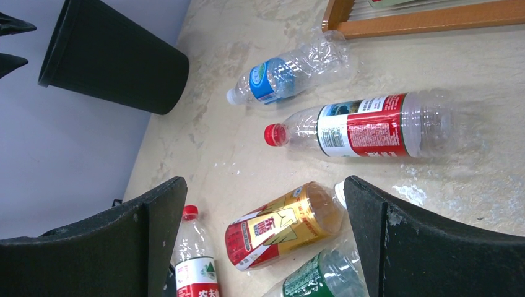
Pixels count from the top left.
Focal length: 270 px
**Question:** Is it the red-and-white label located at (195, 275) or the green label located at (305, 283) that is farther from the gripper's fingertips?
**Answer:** the red-and-white label

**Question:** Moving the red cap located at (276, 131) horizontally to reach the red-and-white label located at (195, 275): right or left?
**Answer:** left

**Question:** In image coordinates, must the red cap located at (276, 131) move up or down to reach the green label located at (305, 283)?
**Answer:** down

